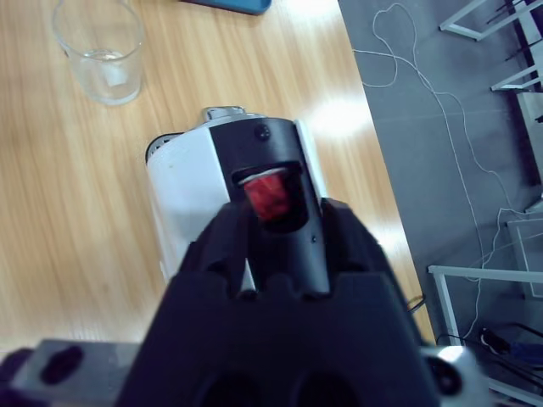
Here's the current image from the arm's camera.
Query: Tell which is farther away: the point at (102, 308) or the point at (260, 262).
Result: The more distant is the point at (102, 308).
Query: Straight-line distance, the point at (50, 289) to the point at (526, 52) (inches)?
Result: That's roughly 182.5 inches.
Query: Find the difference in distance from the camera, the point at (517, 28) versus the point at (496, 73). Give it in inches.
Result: Estimated 15.7 inches.
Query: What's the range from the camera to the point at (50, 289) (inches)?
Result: The point at (50, 289) sits about 9.5 inches away.
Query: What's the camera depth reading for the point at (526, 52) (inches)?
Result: 113.2 inches from the camera.
